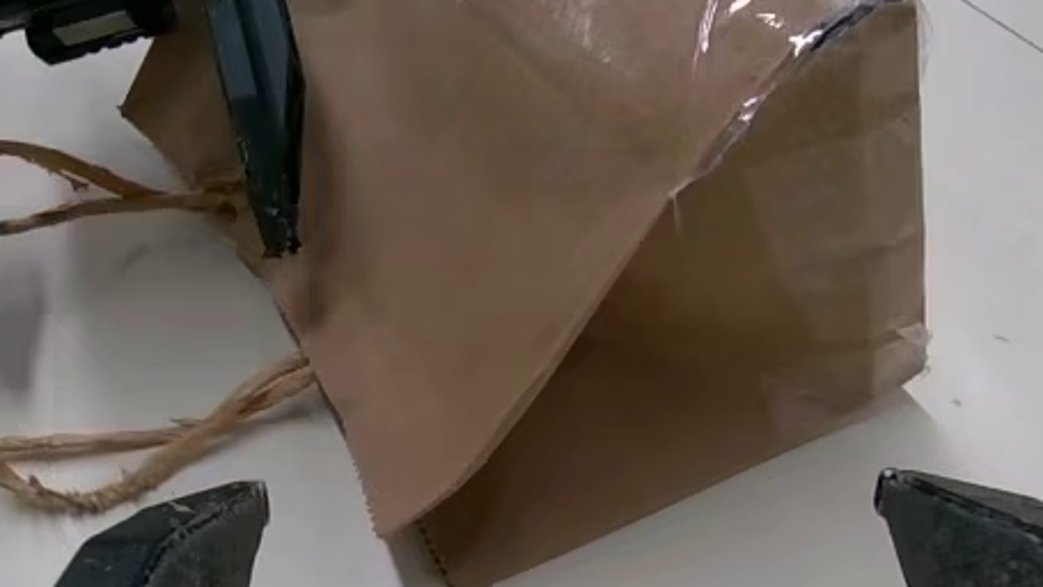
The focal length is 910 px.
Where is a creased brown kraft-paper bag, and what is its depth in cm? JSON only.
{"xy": [608, 264], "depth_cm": 14.8}
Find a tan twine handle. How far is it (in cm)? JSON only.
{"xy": [179, 445], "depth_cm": 19.6}
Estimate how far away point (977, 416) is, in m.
0.206
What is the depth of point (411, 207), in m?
0.188
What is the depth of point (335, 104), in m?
0.206
